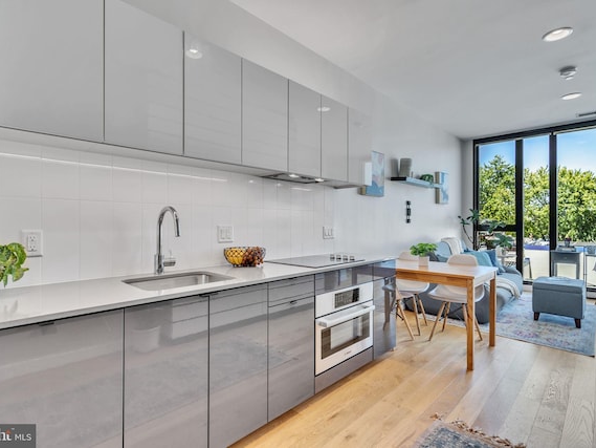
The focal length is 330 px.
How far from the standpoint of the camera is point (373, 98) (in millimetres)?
3768

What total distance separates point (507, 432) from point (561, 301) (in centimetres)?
246

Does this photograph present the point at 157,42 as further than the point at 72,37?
Yes

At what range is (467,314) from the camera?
2682 mm

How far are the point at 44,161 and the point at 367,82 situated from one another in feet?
10.0

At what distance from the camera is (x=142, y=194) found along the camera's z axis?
1.85 metres

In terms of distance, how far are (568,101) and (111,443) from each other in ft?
18.2

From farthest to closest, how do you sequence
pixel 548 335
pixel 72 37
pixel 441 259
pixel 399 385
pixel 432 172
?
pixel 432 172, pixel 441 259, pixel 548 335, pixel 399 385, pixel 72 37

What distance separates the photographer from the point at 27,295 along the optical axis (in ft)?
4.31

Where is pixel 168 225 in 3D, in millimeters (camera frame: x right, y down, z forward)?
(-759, 6, 1953)

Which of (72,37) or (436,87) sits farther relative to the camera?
(436,87)

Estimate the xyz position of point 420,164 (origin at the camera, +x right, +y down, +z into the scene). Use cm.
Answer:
(174, -85, 475)

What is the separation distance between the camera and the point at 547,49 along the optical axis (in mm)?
2907

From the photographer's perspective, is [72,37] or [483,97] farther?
[483,97]

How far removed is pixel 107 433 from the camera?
3.94ft

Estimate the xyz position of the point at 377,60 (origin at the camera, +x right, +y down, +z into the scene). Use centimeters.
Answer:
(74, -151, 309)

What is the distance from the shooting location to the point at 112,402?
1.21m

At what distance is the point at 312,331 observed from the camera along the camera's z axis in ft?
6.70

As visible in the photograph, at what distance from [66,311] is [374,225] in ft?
10.4

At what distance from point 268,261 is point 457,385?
1.58 m

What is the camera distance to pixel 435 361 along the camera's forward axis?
2713mm

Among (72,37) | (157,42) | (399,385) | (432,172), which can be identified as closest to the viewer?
(72,37)

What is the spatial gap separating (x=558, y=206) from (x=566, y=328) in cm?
264
